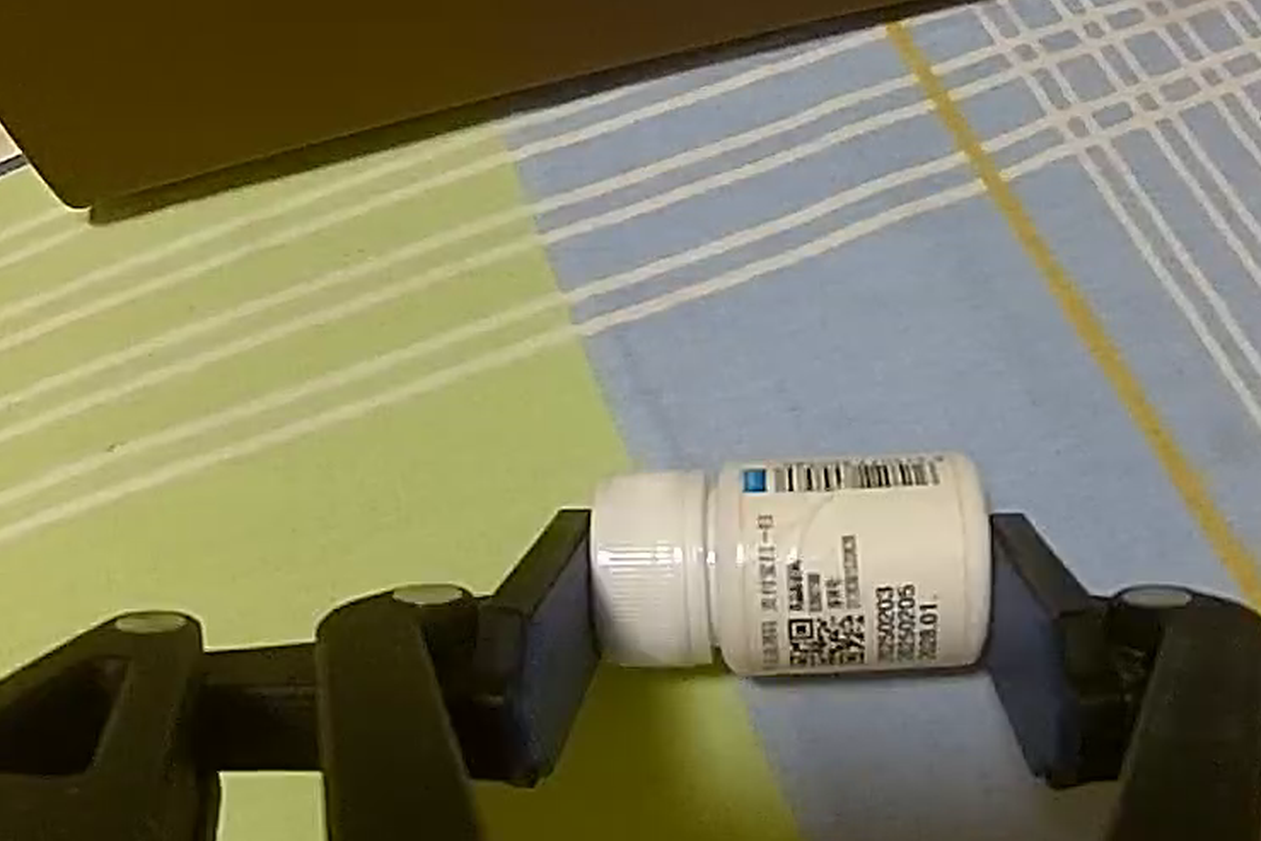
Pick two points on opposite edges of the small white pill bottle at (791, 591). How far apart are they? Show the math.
Physical span ≈ 2.5 cm
Edge pixels: (785, 461), (795, 674)
Span in pixels = √((795 - 785)² + (674 - 461)²) = 213 px
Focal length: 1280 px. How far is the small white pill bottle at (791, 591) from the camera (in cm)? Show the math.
Depth = focal length × physical span / span in pixels = 1280 × 2.5 / 213 = 15.0 cm
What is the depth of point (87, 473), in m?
0.17
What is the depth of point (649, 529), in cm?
14.3
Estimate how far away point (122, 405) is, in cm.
18.1
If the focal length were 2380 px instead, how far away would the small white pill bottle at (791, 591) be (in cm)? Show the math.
Depth = focal length × physical span / span in pixels = 2380 × 2.5 / 213 = 27.9 cm
